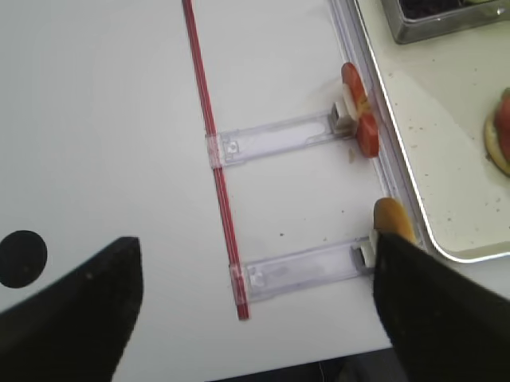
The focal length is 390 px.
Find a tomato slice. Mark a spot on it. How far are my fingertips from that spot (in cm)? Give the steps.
Where the fingertips would meet: pixel (259, 262), depth ~ 12.1 cm
Tomato slice: pixel (367, 135), depth ~ 35.1 cm
Forward = object depth - fingertip depth = 35.1 - 12.1 = 23.0 cm
Right of the fingertips ~ 9.9 cm
Down from the fingertips ~ -6.1 cm
Straight-line distance = sqrt(forward**2 + right**2 + down**2) = sqrt(23.0**2 + 9.9**2 + (-6.1)**2) = 25.8 cm
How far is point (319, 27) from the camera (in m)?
0.440
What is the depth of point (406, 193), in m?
0.384
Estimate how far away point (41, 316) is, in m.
0.074
